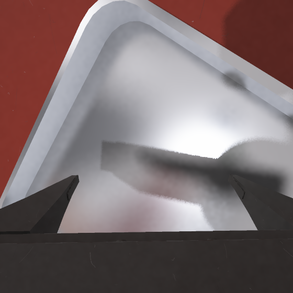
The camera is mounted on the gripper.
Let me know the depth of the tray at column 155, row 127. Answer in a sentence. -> Relative to the camera, the tray at column 155, row 127 sits at a depth of 15.0 centimetres.
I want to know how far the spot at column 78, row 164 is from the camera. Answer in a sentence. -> The estimated depth of the spot at column 78, row 164 from the camera is 18.6 centimetres.
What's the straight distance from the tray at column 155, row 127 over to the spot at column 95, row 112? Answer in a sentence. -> distance from the tray at column 155, row 127 to the spot at column 95, row 112 is roughly 6.3 centimetres
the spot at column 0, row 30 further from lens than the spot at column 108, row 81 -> yes
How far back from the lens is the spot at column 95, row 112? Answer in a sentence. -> The z-distance from the camera to the spot at column 95, row 112 is 17.1 centimetres.
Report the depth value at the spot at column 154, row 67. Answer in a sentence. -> Relative to the camera, the spot at column 154, row 67 sits at a depth of 14.5 centimetres.
